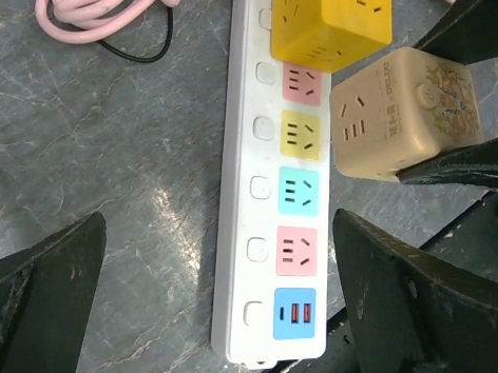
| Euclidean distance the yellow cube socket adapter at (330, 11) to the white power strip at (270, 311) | 7.7 in |
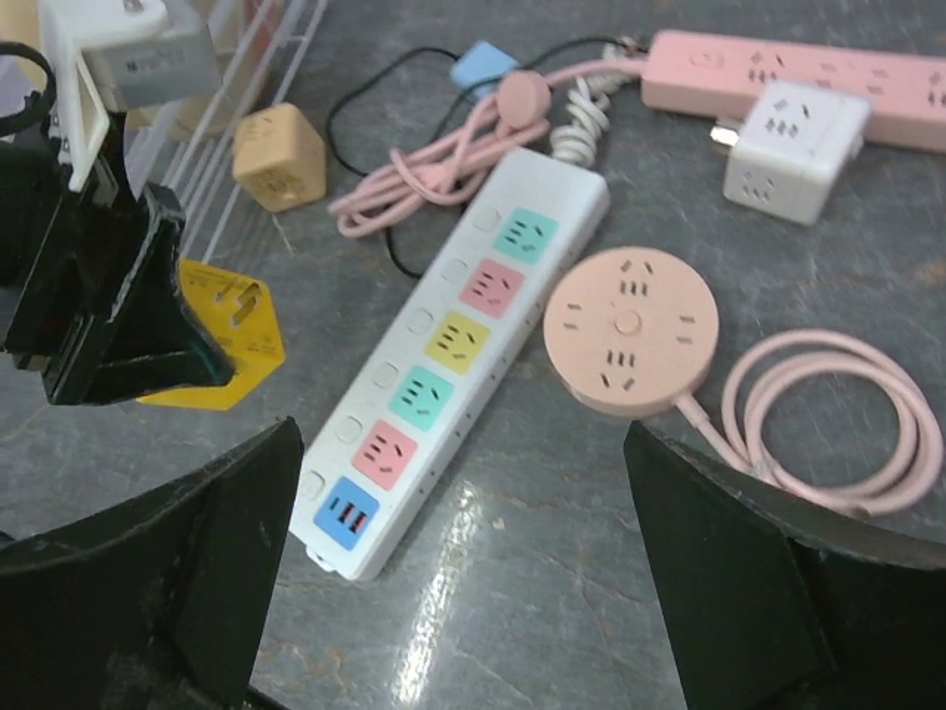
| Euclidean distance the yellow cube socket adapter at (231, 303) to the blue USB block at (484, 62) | 10.9 in |
